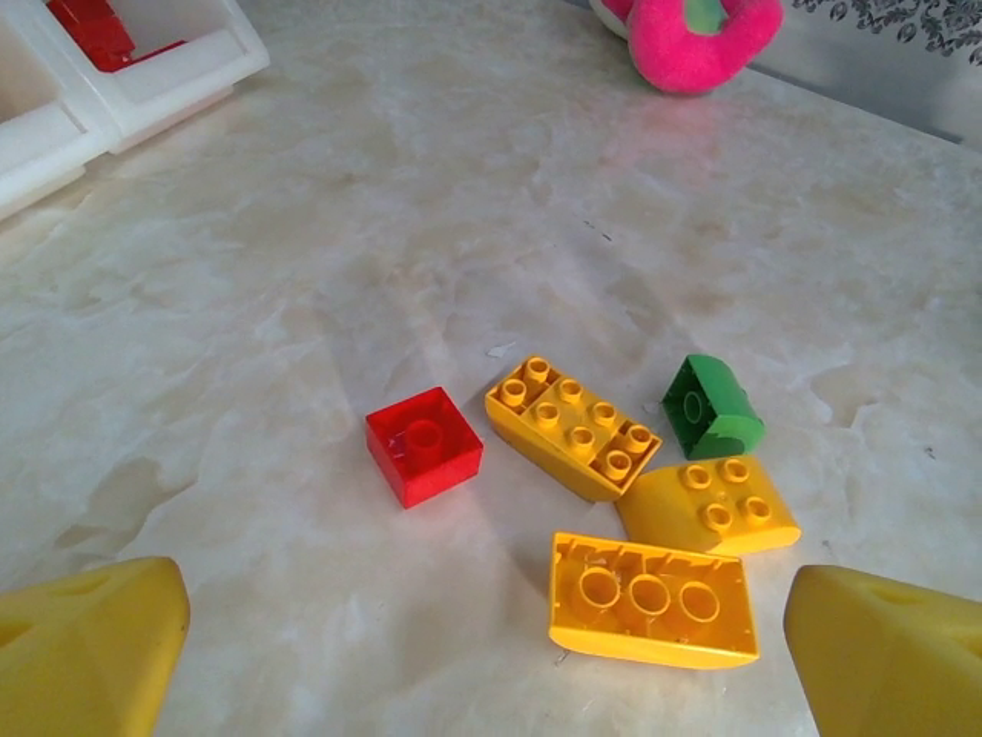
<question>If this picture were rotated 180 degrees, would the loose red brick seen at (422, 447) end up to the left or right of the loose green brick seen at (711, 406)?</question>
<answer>Right</answer>
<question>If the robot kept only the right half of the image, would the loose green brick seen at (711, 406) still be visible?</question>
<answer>Yes</answer>
